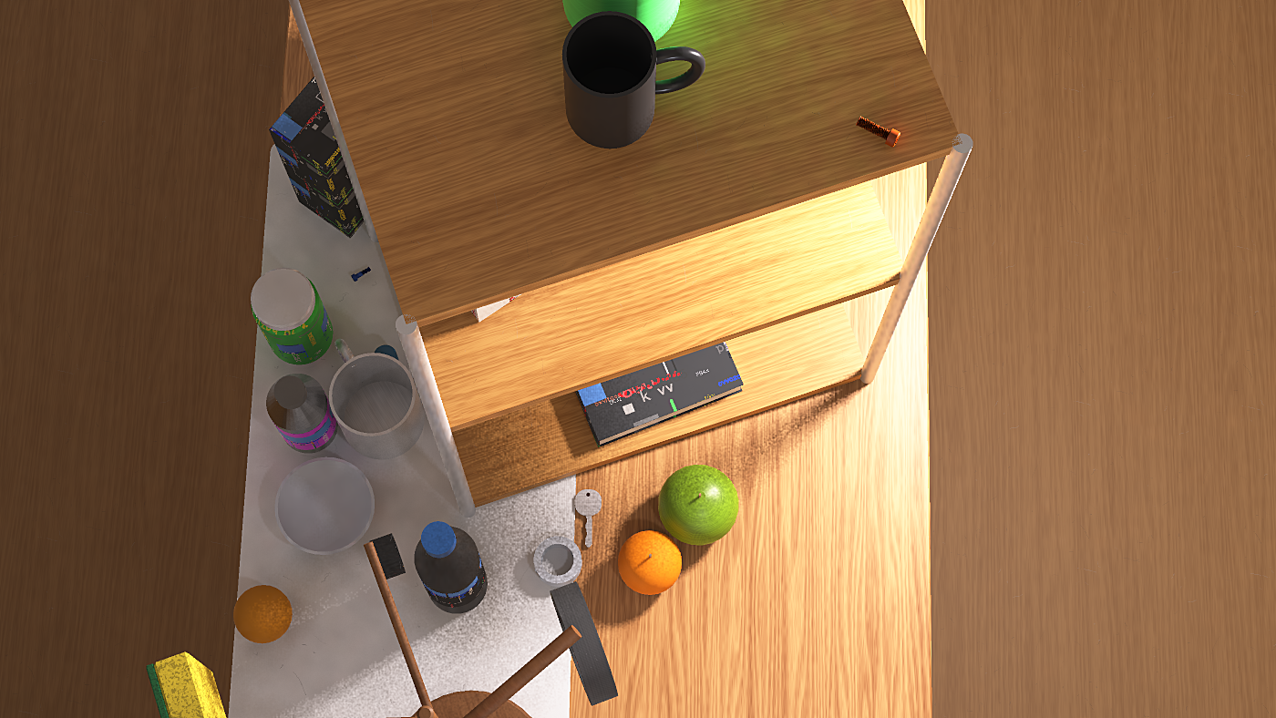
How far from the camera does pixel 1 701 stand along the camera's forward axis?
9.566 feet

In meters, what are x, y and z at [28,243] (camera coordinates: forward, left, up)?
(3.104, 0.898, 0.170)

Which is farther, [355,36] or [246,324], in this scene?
[246,324]

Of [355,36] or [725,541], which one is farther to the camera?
[725,541]

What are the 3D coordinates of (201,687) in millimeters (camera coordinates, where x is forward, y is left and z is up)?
(1629, 338, -254)

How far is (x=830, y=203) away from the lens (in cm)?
186.7

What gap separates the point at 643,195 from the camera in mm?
1540

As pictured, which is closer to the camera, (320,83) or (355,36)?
(355,36)

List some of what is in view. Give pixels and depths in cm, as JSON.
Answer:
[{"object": "mug", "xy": [375, 404], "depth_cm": 214.2}, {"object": "bottle", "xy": [302, 413], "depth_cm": 202.9}]

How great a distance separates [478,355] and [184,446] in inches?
51.42

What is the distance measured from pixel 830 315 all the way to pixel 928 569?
0.28m

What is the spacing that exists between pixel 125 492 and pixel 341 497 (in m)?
0.99

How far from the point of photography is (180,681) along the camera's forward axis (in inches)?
63.41

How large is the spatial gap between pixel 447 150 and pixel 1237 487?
1.80m

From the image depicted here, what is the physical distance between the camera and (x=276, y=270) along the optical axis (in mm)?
2050

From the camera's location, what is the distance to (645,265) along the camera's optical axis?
184.9 centimetres

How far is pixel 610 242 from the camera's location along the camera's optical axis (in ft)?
5.02

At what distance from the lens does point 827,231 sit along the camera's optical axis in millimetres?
1859
